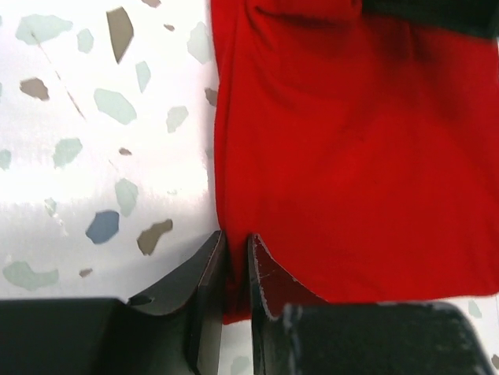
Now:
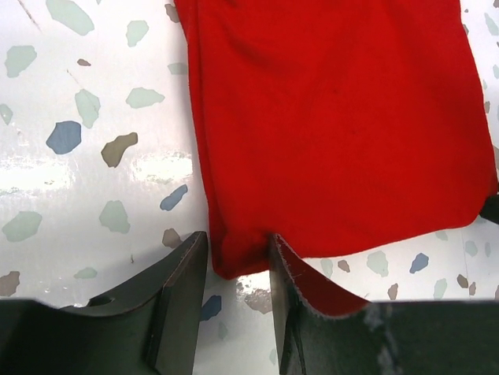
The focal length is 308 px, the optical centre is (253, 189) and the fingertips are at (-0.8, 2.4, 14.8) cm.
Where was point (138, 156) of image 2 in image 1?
[171, 244]
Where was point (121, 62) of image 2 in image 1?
[160, 149]
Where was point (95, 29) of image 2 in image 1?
[137, 117]
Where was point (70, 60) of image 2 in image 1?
[112, 150]
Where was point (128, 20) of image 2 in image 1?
[169, 106]
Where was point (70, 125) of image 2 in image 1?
[109, 214]
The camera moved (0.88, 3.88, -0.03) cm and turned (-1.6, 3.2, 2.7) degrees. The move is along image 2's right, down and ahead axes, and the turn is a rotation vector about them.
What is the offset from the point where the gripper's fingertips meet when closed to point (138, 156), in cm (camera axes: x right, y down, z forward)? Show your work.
Match in image 1: (171, 244)
Lens distortion: small
With the camera's turn undone = (171, 244) rotated by (1.6, -3.2, -2.7) degrees = (155, 240)
Disparity in y = 240 - 156 = 84 px
Pixels from centre = 240 - 189 = 51 px
Depth = (focal length × move down - pixels from centre × move ahead) / disparity = (308 × 3.88 - 51 × (-0.03)) / 84 = (1195.04 - (-1.53)) / 84 = 1196.57 / 84 = 14.2 cm
Right of the camera = (x - centre x) × depth / focal length = (138 - 253) × 14.2 / 308 = -5.3 cm
Down from the camera = (y - centre y) × depth / focal length = (156 - 189) × 14.2 / 308 = -1.5 cm
Offset = (right, down, depth) - fingertips = (-5.3, -1.5, 14.2) - (-0.8, 2.4, 14.8) = (-4.5, -3.9, -0.6) cm
Would the fingertips close on that exact spot? no
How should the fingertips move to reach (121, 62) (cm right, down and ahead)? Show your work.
Match in image 1: (160, 149)
Lens distortion: small
With the camera's turn undone = (160, 149) rotated by (1.6, -3.2, -2.7) degrees = (138, 144)
Disparity in y = 144 - 62 = 82 px
Pixels from centre = 144 - 189 = -45 px
Depth = (focal length × move down - pixels from centre × move ahead) / disparity = (308 × 3.88 - (-45) × (-0.03)) / 82 = (1195.04 - 1.35) / 82 = 1193.69 / 82 = 14.6 cm
Right of the camera = (x - centre x) × depth / focal length = (121 - 253) × 14.6 / 308 = -6.3 cm
Down from the camera = (y - centre y) × depth / focal length = (62 - 189) × 14.6 / 308 = -6.0 cm
Offset = (right, down, depth) - fingertips = (-6.3, -6.0, 14.6) - (-0.8, 2.4, 14.8) = (-5.5, -8.4, -0.2) cm
Would the fingertips close on that exact spot? no
